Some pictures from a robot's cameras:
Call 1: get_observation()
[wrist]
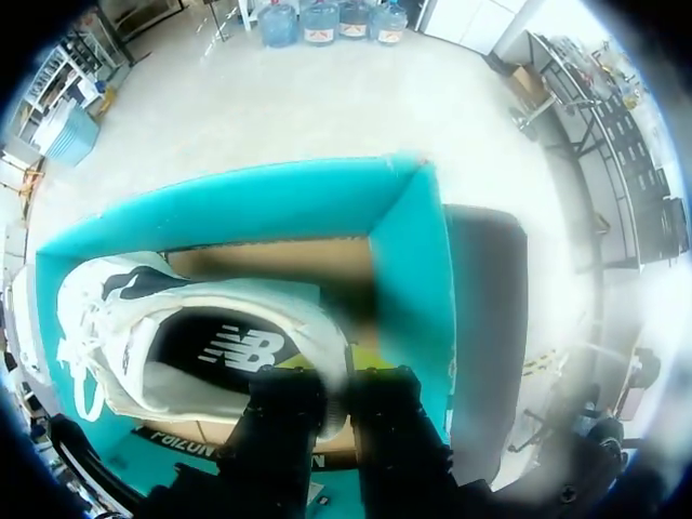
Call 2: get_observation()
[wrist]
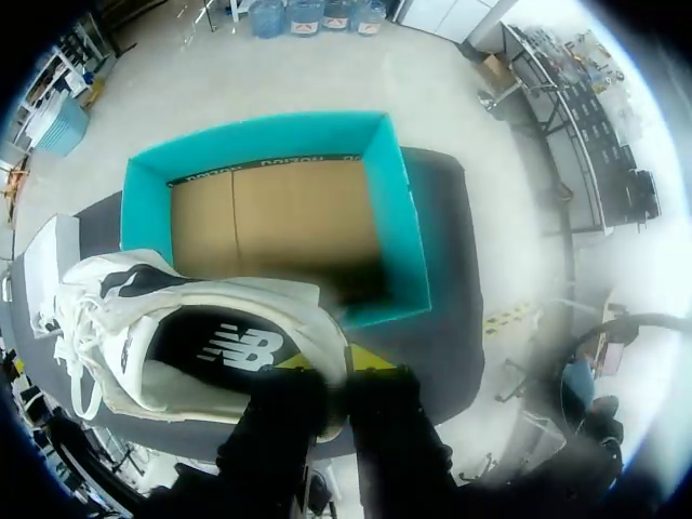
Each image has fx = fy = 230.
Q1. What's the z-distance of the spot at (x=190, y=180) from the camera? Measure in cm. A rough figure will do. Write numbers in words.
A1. thirty-six centimetres

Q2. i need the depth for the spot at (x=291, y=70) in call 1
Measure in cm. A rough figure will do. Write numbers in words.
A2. twenty-eight centimetres

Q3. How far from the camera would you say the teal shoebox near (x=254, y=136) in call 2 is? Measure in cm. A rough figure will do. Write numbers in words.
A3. twenty-eight centimetres

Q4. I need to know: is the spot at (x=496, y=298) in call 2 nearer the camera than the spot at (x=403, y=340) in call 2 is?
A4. no

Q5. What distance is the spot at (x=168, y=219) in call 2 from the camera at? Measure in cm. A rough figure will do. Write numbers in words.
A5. thirty-four centimetres

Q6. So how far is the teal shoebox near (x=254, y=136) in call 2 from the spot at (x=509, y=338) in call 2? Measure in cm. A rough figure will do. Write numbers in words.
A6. two hundred four centimetres

